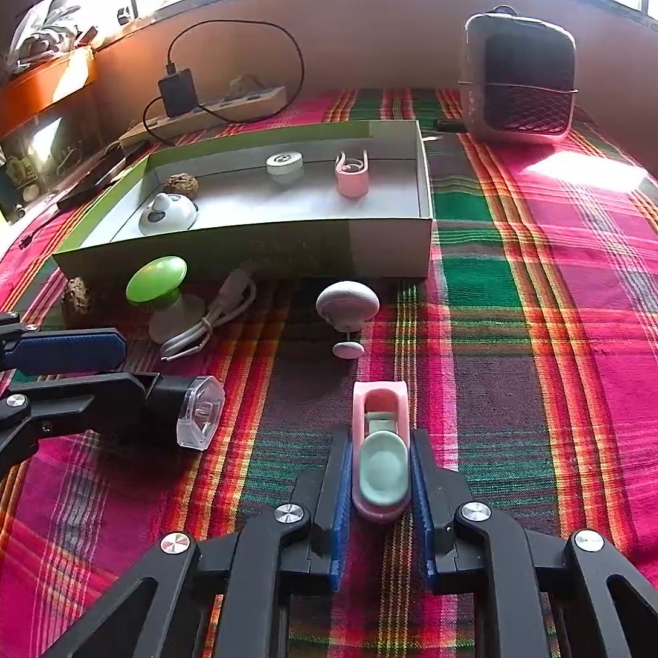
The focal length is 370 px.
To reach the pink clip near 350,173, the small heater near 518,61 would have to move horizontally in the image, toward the left.
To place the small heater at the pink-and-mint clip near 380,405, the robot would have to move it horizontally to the left in the image.
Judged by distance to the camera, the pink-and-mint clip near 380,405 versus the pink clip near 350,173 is closer.
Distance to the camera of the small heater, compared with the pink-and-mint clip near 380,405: farther.
